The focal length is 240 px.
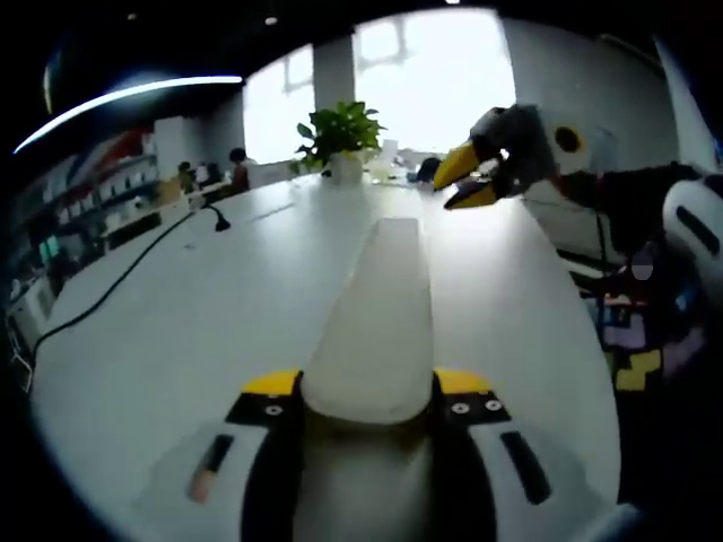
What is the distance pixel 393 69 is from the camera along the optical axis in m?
1.979

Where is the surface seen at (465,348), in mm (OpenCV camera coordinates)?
(64, 54, 139)

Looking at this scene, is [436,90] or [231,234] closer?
[231,234]

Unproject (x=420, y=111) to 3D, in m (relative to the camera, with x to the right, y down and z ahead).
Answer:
(0.572, -1.699, 2.123)

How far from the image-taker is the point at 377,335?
111 millimetres

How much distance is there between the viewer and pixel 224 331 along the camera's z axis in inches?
6.36

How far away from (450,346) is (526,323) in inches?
2.78

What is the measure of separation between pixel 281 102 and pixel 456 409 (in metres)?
4.009

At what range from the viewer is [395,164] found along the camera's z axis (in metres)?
1.581

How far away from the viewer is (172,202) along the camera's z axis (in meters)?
1.993

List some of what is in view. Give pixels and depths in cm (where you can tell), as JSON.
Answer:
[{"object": "potted plant", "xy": [339, 136], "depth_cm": 88.1}, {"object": "black cable", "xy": [124, 277]}, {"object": "white counter", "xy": [181, 328], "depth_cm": 16.1}, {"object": "cutlery case", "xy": [379, 322], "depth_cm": 11.9}]

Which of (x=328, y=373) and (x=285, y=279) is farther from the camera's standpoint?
(x=285, y=279)

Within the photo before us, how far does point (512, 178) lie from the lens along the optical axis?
0.174m

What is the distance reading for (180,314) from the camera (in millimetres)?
178

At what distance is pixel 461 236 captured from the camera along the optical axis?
31.8 cm

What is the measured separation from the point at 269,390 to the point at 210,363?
8.9cm

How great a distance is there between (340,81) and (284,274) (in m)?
3.143
